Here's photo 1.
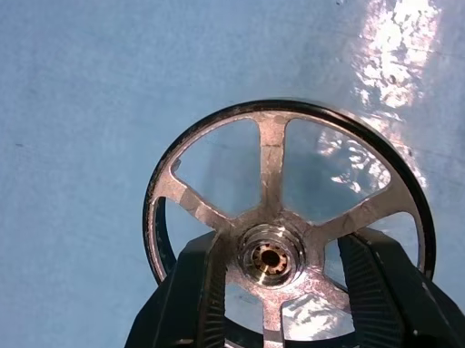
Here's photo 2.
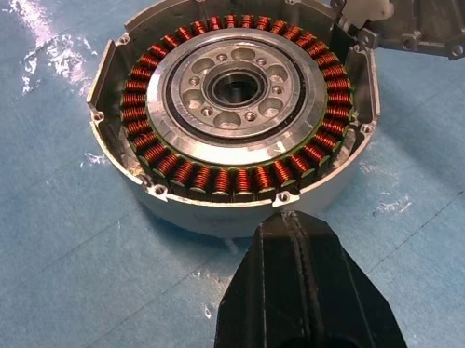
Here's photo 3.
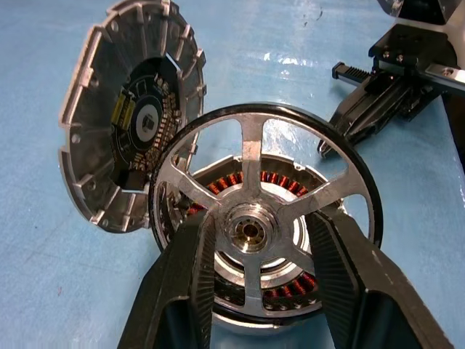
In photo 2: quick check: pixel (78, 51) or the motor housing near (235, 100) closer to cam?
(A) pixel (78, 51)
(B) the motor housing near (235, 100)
(B)
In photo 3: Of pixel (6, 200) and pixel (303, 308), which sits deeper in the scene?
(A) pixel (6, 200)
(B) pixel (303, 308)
(A)
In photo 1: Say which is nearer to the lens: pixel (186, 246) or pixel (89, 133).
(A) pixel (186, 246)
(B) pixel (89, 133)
(A)
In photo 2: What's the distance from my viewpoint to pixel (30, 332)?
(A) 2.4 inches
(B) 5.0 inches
(B)
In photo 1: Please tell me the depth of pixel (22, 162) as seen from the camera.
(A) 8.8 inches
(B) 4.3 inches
(A)
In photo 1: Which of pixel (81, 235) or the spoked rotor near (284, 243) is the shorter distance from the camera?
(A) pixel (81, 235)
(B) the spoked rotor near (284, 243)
(B)
